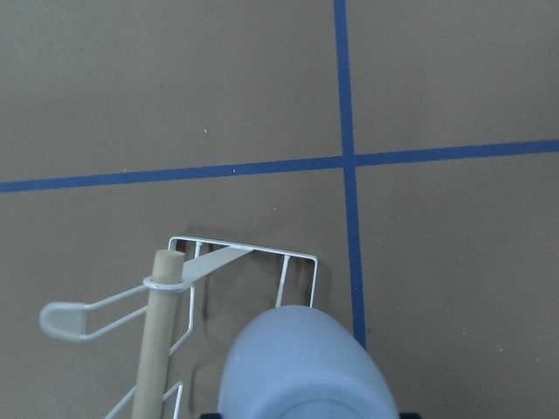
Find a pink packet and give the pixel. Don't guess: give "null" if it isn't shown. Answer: null
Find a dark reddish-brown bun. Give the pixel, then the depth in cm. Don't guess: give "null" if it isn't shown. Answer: null
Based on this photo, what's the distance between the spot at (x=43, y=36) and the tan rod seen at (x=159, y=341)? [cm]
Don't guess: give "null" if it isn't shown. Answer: 35.3
